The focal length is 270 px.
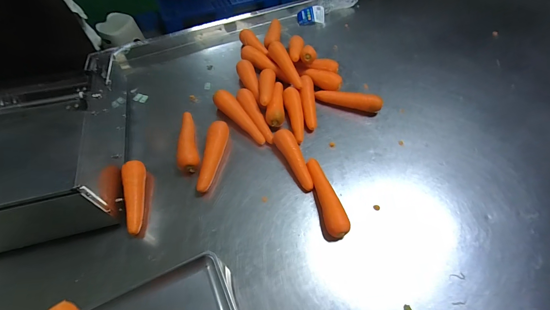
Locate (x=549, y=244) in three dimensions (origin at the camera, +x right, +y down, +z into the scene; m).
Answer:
(0.527, 0.172, 0.519)

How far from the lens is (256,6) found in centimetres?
219.1

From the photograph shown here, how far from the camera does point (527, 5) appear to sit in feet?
3.14

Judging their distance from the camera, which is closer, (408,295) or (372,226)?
(408,295)

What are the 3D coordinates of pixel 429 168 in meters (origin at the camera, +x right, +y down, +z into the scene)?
(0.350, 0.031, 0.610)

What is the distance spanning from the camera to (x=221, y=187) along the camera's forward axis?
601 millimetres

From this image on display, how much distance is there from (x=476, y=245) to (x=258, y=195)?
0.44 metres

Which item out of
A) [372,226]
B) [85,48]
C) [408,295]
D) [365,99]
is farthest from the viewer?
[85,48]

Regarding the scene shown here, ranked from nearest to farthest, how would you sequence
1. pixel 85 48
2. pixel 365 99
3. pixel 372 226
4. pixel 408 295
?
pixel 408 295 < pixel 372 226 < pixel 365 99 < pixel 85 48

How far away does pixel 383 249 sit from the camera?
0.52 metres

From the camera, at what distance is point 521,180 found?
1.963 ft

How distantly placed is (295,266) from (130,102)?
23.86 inches

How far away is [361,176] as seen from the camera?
609 mm

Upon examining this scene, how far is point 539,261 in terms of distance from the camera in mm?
505

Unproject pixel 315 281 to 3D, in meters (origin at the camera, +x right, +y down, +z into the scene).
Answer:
(0.075, 0.233, 0.498)

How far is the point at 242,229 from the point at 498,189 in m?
0.56

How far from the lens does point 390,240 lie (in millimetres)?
528

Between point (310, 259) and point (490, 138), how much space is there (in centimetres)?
53.1

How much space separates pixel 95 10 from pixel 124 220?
2.14 metres

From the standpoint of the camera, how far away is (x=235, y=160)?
24.91 inches

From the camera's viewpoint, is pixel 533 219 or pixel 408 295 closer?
pixel 408 295

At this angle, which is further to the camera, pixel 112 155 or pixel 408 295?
pixel 112 155

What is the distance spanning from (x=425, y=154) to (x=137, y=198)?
0.65 m
